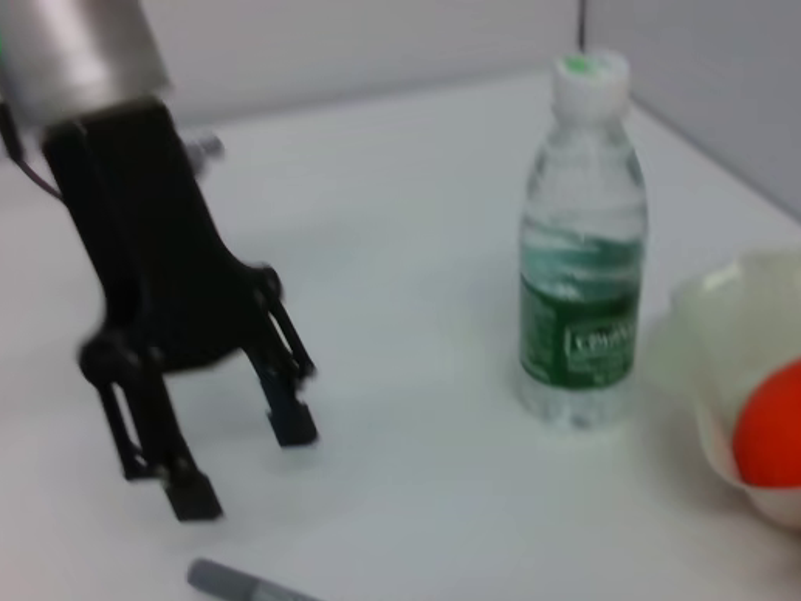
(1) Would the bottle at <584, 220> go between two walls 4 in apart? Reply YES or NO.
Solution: YES
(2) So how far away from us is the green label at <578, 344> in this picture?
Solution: It's about 17.6 in away.
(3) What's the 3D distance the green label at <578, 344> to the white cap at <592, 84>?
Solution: Estimated: 4.8 in.
